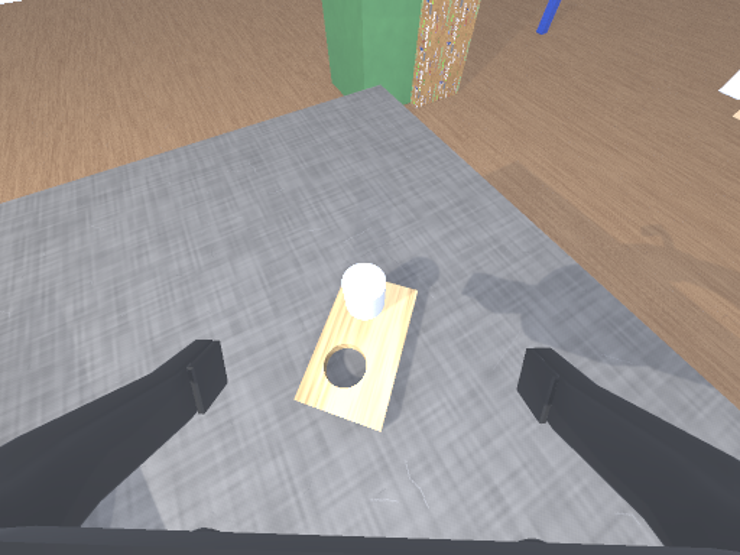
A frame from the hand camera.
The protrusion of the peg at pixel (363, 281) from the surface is 3.7 centimetres.
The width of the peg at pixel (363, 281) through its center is 3.3 centimetres.
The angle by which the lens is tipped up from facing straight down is 29 deg.
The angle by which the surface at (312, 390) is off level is 0 deg.
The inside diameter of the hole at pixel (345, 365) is 3.3 centimetres.
